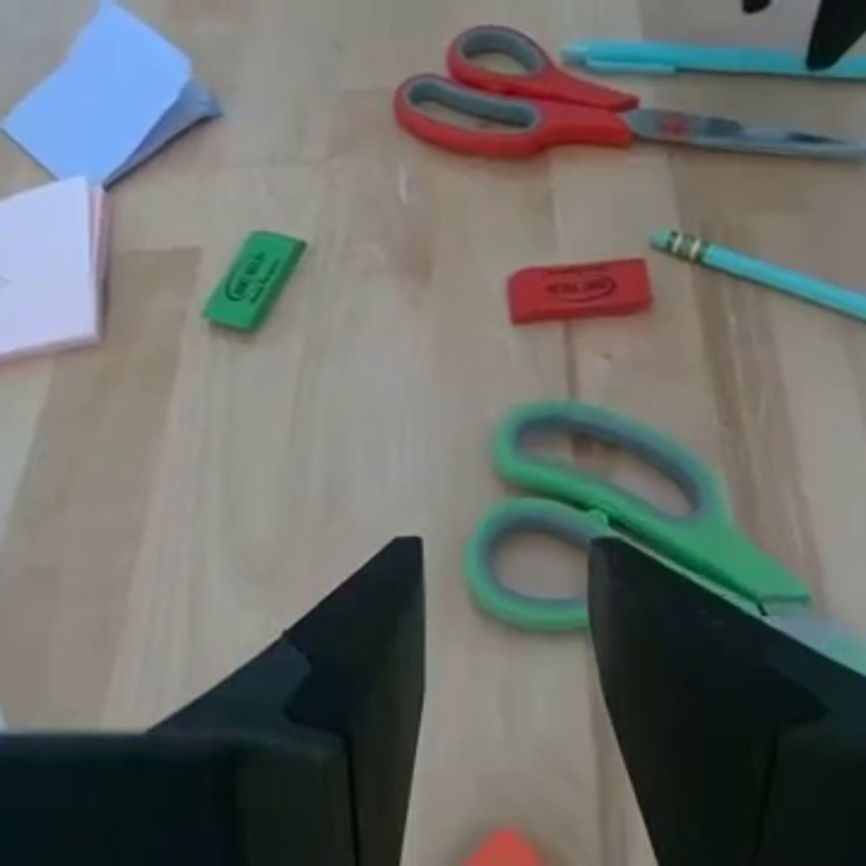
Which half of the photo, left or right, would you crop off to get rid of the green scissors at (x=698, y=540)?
Right.
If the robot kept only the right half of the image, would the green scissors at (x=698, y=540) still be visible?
Yes.
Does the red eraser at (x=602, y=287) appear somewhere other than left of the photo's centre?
Yes.
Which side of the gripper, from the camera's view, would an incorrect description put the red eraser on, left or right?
Left.
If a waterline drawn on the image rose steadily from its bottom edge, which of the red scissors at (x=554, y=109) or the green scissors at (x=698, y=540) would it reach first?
The green scissors.
